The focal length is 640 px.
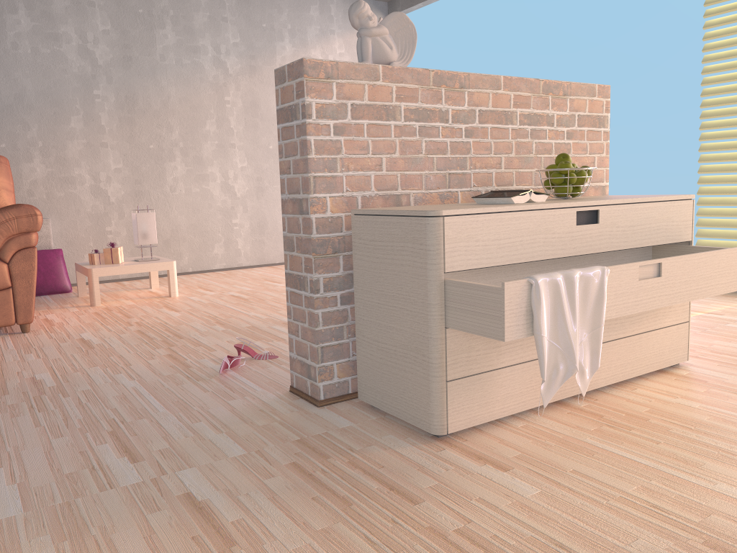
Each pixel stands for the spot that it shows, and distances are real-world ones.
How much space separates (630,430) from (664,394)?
0.36 meters

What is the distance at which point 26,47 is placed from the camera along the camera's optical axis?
4.63 m

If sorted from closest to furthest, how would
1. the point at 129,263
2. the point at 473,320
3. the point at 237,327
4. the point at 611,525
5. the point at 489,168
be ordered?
the point at 611,525 < the point at 473,320 < the point at 489,168 < the point at 237,327 < the point at 129,263

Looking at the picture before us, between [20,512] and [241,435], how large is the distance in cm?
57

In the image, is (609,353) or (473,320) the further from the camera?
(609,353)

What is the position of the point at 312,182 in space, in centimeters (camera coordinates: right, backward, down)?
(-17, -191, -28)

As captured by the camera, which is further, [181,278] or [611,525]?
[181,278]

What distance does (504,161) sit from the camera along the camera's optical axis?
7.66 feet

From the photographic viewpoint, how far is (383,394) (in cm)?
188

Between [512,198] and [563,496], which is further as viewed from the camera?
[512,198]

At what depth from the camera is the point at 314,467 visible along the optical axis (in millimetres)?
1565

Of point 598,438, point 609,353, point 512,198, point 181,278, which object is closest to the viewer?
point 598,438

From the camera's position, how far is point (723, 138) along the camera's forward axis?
12.2 ft

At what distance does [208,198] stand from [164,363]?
3.12 m

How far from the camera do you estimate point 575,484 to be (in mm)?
1428

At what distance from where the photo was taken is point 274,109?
5720mm

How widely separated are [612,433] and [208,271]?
4.35m

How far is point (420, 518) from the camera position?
51.4 inches

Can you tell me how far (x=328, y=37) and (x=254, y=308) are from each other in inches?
130

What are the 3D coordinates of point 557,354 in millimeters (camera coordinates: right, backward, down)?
(464, -1568, 192)

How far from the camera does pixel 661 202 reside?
2116 millimetres

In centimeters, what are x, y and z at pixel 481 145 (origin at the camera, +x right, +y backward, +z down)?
(40, -226, -46)

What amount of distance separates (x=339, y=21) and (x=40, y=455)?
17.0 ft
